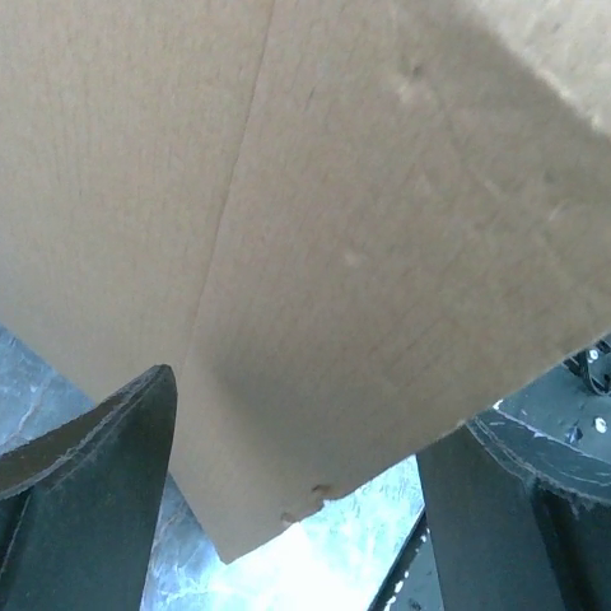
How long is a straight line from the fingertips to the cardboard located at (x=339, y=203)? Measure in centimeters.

7.5 cm

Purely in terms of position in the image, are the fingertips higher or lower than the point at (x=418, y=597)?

higher

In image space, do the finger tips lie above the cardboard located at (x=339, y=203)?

no

